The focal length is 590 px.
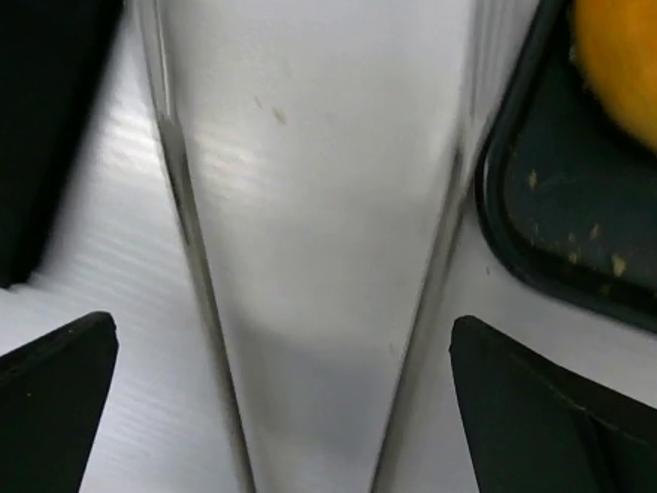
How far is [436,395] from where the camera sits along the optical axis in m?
0.218

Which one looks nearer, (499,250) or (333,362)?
(499,250)

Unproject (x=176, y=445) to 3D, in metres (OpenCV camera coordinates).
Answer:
(-0.056, 0.074, 0.214)

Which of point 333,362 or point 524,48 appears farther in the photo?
point 333,362

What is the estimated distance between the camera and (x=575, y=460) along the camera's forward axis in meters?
0.084

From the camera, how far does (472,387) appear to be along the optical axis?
0.441 ft

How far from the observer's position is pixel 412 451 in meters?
0.219

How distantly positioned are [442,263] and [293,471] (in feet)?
0.311

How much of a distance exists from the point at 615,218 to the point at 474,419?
0.122m

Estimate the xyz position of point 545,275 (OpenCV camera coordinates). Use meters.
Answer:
(0.072, 0.010, 0.197)

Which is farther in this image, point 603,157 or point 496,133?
point 603,157

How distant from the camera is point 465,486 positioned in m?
0.222

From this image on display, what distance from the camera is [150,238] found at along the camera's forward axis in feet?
0.682

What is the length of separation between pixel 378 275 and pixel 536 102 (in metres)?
0.084

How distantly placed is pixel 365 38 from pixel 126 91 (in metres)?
0.086

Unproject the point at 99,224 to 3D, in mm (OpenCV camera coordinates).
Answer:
(-82, -8, 206)

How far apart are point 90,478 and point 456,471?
0.450 feet

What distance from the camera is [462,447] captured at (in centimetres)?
22.1

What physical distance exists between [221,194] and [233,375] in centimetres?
6.6

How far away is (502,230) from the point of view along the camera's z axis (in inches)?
7.69

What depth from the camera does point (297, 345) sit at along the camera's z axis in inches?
8.42
